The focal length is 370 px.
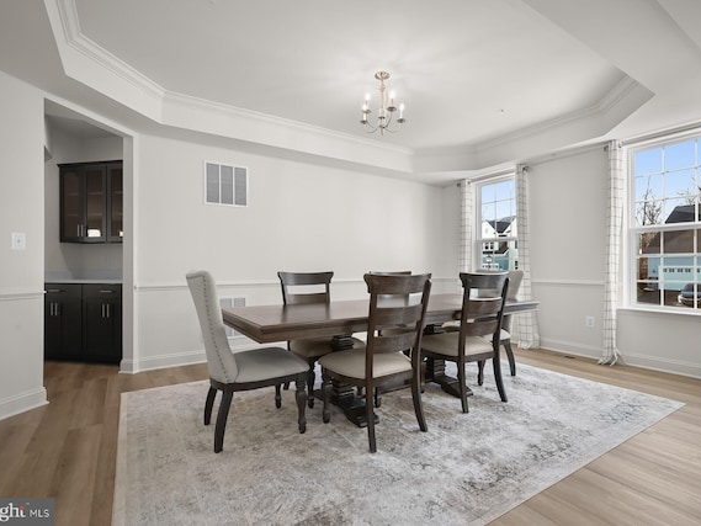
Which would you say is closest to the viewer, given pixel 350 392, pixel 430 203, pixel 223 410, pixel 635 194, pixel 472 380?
pixel 223 410

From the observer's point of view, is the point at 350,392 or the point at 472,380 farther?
the point at 472,380

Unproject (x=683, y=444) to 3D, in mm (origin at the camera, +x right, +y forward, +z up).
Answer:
(1997, 2122, -1086)

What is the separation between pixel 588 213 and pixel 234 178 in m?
4.18

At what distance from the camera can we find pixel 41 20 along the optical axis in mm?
2120

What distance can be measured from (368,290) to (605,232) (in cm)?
340

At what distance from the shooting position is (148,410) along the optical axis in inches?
107

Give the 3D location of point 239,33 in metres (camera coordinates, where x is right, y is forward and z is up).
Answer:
(-0.79, 2.67, 1.65)

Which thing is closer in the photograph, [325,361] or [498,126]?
[325,361]

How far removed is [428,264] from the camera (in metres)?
6.03

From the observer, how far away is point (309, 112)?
406cm

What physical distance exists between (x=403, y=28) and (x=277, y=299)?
127 inches

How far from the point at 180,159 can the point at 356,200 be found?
2.31 metres

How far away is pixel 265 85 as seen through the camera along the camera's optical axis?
3447 millimetres

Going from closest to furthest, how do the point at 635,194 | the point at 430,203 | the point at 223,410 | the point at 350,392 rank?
the point at 223,410 → the point at 350,392 → the point at 635,194 → the point at 430,203

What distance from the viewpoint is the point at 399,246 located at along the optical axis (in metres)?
5.73

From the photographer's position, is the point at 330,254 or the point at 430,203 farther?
the point at 430,203

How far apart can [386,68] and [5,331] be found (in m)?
3.53

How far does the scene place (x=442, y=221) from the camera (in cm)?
616

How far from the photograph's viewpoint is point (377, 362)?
2230 millimetres

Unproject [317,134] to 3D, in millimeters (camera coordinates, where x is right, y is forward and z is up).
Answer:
(-407, 4557, 1591)

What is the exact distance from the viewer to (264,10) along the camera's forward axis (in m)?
2.41

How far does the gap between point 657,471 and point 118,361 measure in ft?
15.4
